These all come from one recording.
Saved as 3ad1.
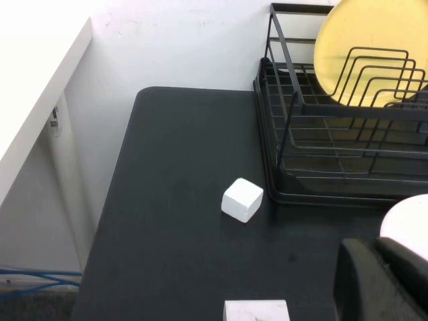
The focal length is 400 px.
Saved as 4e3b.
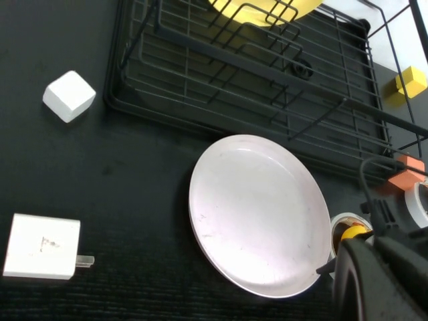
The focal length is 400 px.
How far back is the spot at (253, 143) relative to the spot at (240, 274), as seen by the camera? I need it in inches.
3
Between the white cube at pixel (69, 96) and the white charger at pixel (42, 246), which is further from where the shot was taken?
white cube
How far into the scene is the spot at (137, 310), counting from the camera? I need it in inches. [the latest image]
15
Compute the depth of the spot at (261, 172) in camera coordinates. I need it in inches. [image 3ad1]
21
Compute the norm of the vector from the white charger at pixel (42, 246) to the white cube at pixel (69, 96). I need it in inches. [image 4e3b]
6
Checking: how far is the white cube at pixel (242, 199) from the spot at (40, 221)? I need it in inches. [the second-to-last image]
26
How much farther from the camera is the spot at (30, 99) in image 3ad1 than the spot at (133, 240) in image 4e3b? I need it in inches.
3
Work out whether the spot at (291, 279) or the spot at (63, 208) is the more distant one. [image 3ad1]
spot at (63, 208)
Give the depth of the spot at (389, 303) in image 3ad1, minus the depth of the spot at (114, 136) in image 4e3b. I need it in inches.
-15
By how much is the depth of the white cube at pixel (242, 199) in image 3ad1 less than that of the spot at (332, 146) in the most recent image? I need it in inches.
5
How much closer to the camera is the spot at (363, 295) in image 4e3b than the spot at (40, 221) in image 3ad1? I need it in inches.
34
